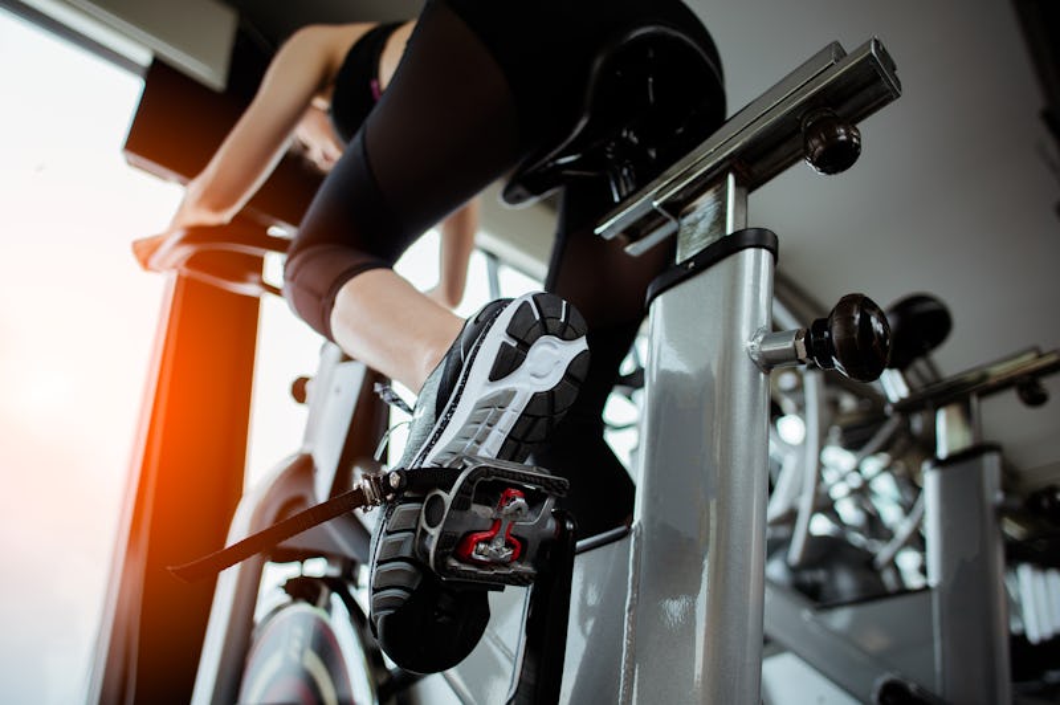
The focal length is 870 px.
How long does the white and black sneaker measure from end to end? Write numbers in words. -> twenty-four centimetres
Which is nearest the camera out of the white and black sneaker and the bike seat near <630, 115>? -> the white and black sneaker
